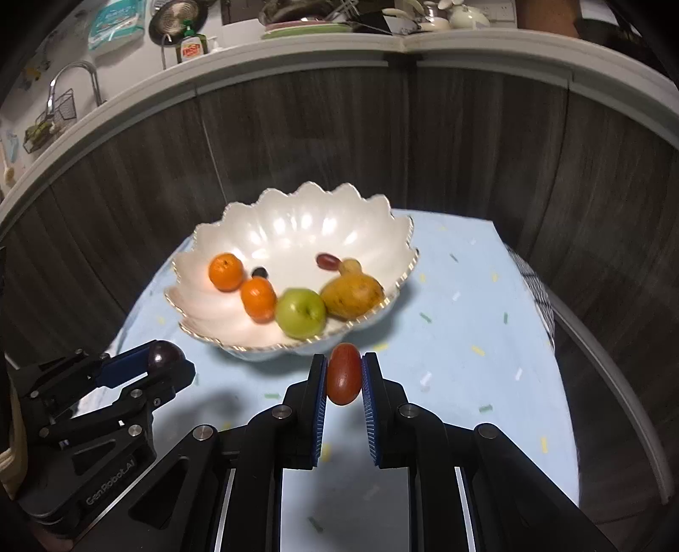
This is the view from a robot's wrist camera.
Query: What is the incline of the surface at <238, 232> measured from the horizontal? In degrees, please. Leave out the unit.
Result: 55
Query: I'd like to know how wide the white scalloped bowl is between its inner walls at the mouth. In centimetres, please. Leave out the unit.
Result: 26.4
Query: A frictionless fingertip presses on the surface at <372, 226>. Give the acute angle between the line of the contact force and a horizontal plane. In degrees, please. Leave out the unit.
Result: 36
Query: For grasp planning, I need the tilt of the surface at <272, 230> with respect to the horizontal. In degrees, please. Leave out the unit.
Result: 45
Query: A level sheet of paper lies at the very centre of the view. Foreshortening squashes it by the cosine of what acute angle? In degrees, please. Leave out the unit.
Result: 48
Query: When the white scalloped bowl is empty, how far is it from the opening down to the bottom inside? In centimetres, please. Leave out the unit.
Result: 6.2
